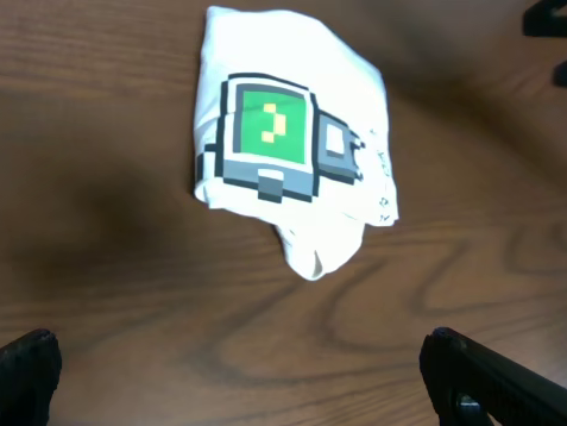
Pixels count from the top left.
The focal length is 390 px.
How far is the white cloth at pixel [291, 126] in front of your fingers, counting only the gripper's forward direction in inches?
9.2 in from the fingertips.
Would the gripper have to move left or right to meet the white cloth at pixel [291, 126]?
Hmm, right.
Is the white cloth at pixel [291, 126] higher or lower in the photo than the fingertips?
The white cloth at pixel [291, 126] is higher in the photo.
